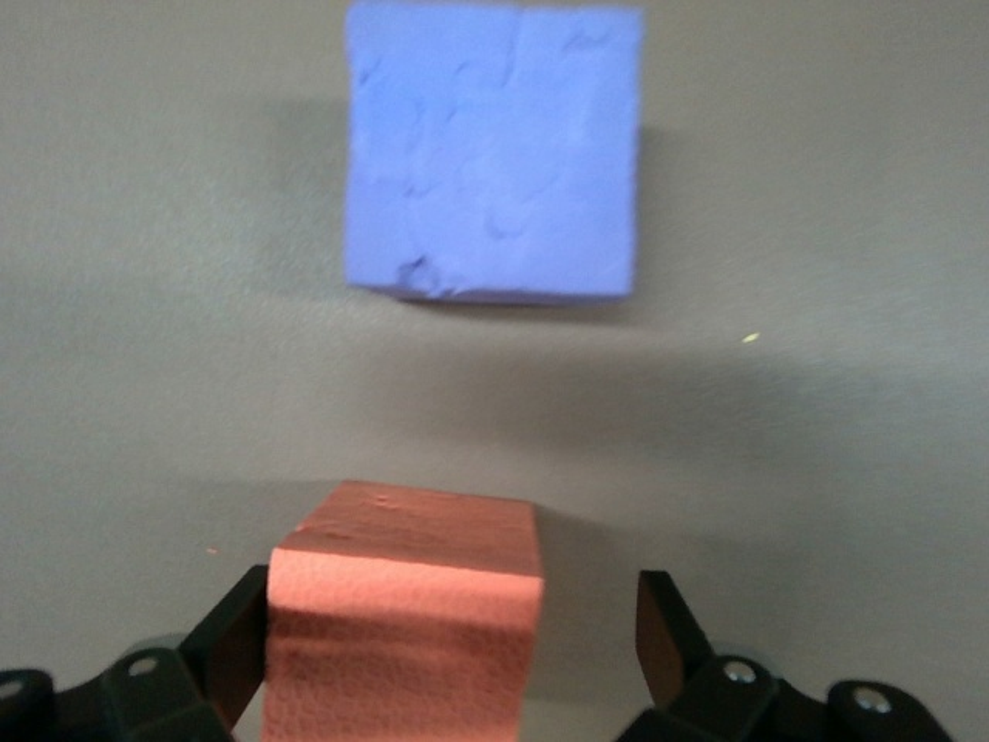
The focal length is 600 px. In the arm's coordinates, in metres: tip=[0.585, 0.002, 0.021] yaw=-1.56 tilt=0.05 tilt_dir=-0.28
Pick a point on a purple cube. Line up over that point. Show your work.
Purple cube: pixel (492, 147)
Going straight down, the gripper lands at: (461, 604)
Gap right in the picture ≈ 0.010 m
Gap up in the picture ≈ 0.112 m
Picture right, in the arm's axes = (cos(yaw), sin(yaw)) = (cos(-1.56), sin(-1.56)) = (0.011, -1.000)
Picture up, in the arm's axes = (-sin(yaw), cos(yaw)) = (1.000, 0.011)
Move = gap right · picture right + gap up · picture up = 0.010 · (0.011, -1.000) + 0.112 · (1.000, 0.011) = (0.112, -0.009) m
Target = tip + move = (0.585, 0.002) + (0.112, -0.009) = (0.697, -0.007) m
Distance to move = √(0.112² + (-0.009)²) = 0.112 m
Lined up before the move (within 0.02 m)? 0.112 ≥ 0.02, so no
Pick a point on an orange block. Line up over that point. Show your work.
Orange block: pixel (407, 620)
Going straight down, the gripper lands at: (461, 604)
Gap right in the picture ≈ -0.010 m
Gap up in the picture ≈ 0.011 m (measured parallel to the ground, though from here the point appears below the landing spot)
Picture right, in the arm's axes = (cos(yaw), sin(yaw)) = (cos(-1.56), sin(-1.56)) = (0.011, -1.000)
Picture up, in the arm's axes = (-sin(yaw), cos(yaw)) = (1.000, 0.011)
Move = gap right · picture right + gap up · picture up = -0.010 · (0.011, -1.000) + 0.011 · (1.000, 0.011) = (0.011, 0.010) m
Target = tip + move = (0.585, 0.002) + (0.011, 0.010) = (0.596, 0.012) m
Distance to move = √(0.011² + 0.010²) = 0.015 m
Lined up before the move (within 0.02 m)? 0.015 < 0.02, so yes
